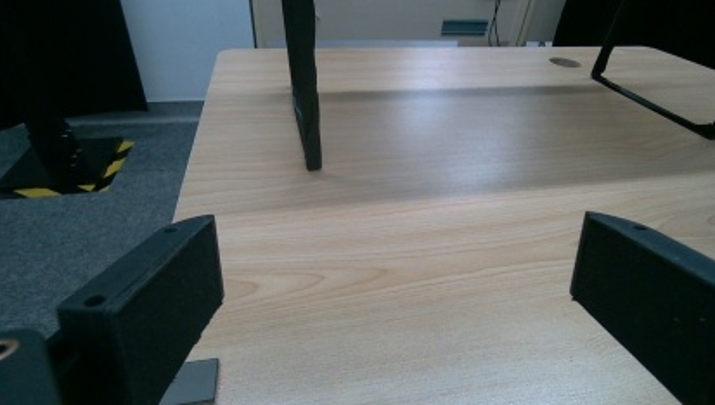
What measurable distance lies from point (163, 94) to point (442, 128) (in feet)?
5.20

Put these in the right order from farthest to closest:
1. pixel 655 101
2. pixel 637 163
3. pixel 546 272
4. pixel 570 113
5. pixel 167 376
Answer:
pixel 655 101, pixel 570 113, pixel 637 163, pixel 546 272, pixel 167 376

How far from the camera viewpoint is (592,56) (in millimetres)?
720

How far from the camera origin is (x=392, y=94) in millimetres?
493

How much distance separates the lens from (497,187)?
0.33 metres

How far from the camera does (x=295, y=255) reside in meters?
0.25

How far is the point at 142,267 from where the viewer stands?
0.218ft

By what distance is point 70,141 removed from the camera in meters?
1.34

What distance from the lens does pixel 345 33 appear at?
5.277 feet

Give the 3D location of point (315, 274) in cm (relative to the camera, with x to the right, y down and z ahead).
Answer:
(-2.6, 4.5, 23.7)

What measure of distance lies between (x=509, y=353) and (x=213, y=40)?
167.0cm

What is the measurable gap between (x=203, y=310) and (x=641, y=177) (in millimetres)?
410

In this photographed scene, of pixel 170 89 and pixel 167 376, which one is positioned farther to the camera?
pixel 170 89

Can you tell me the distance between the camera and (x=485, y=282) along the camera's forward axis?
0.24 m

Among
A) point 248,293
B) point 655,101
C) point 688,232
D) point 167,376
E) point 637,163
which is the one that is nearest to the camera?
point 167,376

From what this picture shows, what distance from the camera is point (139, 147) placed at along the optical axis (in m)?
1.58

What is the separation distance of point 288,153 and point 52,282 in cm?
103.8

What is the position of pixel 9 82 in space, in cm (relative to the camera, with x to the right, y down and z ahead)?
(-108.1, -37.4, 115.0)

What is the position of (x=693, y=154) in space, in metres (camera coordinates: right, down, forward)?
(0.358, -0.051, 0.399)

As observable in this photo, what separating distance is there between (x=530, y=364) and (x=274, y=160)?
256 mm

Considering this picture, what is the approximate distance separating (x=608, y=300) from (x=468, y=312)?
14.3cm

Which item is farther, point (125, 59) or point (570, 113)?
point (125, 59)

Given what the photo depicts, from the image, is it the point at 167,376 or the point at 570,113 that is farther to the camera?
the point at 570,113
